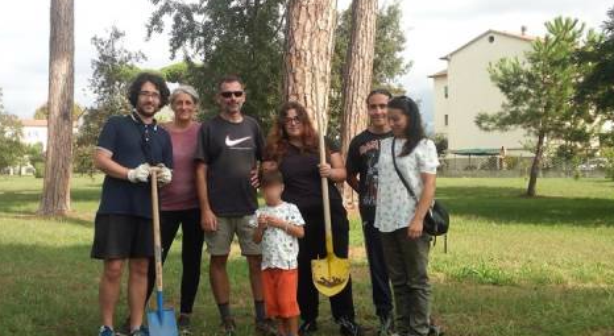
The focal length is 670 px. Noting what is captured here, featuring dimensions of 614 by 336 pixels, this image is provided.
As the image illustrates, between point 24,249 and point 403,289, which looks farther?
point 24,249

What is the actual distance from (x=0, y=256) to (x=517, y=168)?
4302 centimetres

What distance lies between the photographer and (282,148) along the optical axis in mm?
4668

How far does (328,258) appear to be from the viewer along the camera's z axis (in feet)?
15.0

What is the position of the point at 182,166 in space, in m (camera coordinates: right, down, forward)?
(-0.87, -0.01, 4.69)

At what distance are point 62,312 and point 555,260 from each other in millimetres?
5913

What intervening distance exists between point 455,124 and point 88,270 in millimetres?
59706

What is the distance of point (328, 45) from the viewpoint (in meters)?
7.91

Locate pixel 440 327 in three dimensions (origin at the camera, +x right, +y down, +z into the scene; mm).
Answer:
(959, 1146, 4943)

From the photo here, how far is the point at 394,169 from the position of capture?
14.3ft

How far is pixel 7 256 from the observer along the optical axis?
8.41 metres

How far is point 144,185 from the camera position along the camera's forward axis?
444cm

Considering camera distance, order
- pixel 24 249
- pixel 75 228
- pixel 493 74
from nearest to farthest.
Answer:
1. pixel 24 249
2. pixel 75 228
3. pixel 493 74

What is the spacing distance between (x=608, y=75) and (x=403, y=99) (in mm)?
12265

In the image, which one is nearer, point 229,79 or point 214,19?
point 229,79

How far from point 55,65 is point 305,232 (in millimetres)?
11516

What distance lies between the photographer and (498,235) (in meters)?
11.4

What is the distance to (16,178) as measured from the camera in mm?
59282

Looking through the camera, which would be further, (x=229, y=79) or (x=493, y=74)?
(x=493, y=74)

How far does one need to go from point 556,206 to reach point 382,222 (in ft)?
51.3

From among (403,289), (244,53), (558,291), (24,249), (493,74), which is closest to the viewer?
(403,289)

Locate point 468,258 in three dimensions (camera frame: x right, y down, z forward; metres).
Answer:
(1.97, 1.11, 8.43)

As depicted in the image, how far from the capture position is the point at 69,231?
11633 mm
